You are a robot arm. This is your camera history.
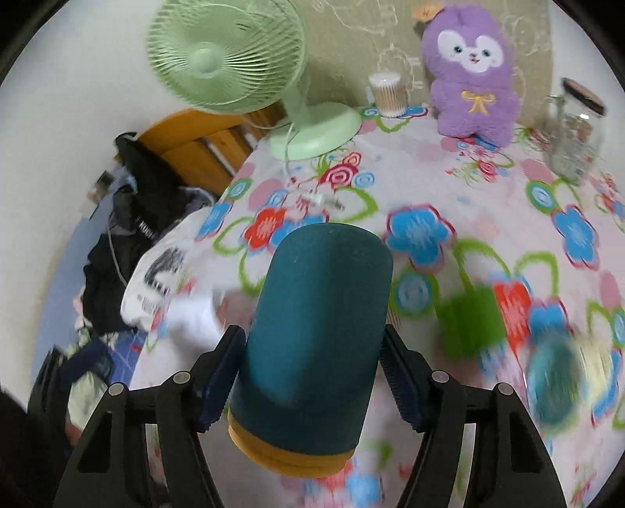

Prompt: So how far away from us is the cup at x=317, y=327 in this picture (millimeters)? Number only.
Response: 86

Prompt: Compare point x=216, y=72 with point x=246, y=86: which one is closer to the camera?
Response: point x=216, y=72

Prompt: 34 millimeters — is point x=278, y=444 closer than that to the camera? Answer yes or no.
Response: no

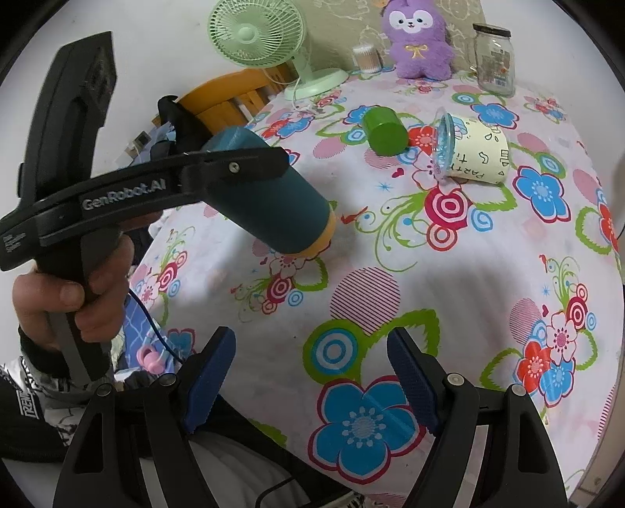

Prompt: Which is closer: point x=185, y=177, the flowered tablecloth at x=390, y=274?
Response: point x=185, y=177

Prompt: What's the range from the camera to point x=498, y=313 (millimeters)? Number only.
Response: 142

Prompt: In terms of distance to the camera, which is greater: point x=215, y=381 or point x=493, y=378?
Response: point x=493, y=378

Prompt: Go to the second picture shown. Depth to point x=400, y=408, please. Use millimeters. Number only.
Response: 142

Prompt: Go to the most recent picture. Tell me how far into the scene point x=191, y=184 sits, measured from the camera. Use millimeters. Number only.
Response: 77

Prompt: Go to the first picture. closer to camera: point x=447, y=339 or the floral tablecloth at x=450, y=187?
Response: point x=447, y=339

